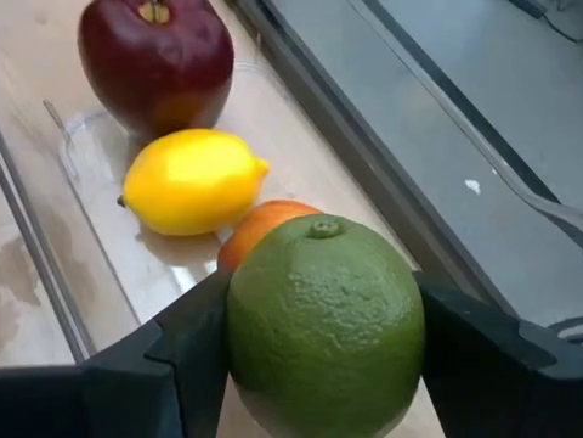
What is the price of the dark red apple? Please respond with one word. Unknown
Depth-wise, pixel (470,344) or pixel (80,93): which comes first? Pixel (470,344).
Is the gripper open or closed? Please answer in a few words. Closed around an object
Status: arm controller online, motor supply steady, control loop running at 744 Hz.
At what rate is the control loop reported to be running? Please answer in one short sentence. The control loop is reported to be running at 744 Hz.
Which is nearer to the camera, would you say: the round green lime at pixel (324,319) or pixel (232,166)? The round green lime at pixel (324,319).
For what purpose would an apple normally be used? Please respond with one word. Eating
